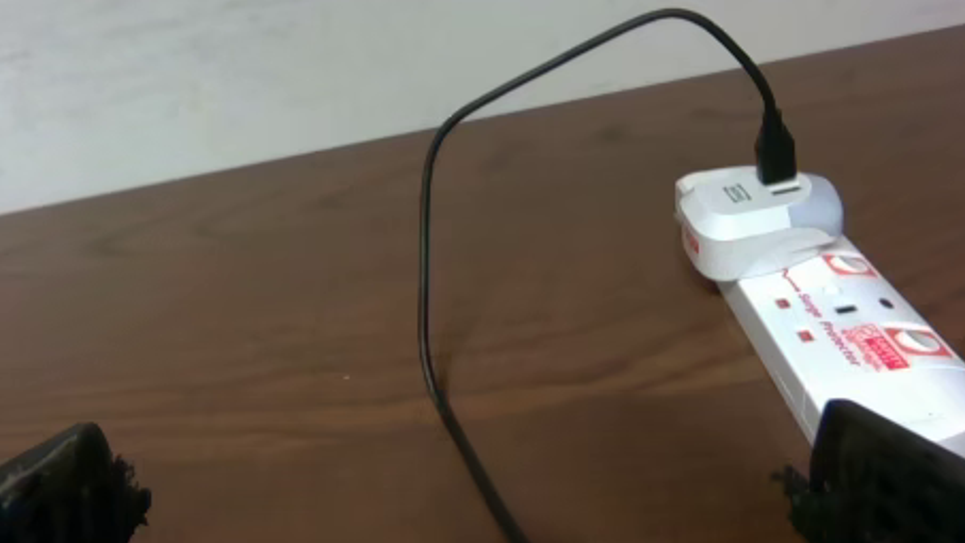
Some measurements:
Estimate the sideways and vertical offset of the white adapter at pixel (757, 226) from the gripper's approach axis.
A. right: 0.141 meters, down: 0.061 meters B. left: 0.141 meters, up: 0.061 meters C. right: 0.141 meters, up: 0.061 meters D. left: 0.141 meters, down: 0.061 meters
A. right: 0.141 meters, down: 0.061 meters
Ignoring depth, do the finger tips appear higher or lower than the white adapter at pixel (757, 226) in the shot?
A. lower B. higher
A. lower
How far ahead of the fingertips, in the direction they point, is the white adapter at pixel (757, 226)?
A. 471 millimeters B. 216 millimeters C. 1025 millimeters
B. 216 millimeters
